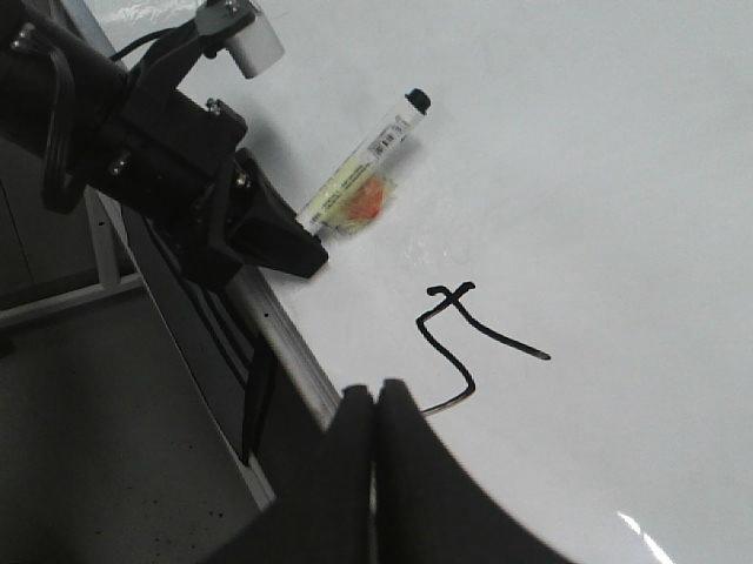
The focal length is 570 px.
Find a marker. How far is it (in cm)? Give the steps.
Position in the image: (408, 112)
Edge pixels: (305, 227), (424, 94)
Apparent size = √((424 − 305)² + (227 − 94)²) = 178 px
Real size ≈ 10.6 cm
Distance = focal length × real size / apparent size = 570 × 10.6 / 178 = 33.9 cm
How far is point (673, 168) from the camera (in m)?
0.286
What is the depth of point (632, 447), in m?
0.264
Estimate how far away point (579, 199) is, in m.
0.300
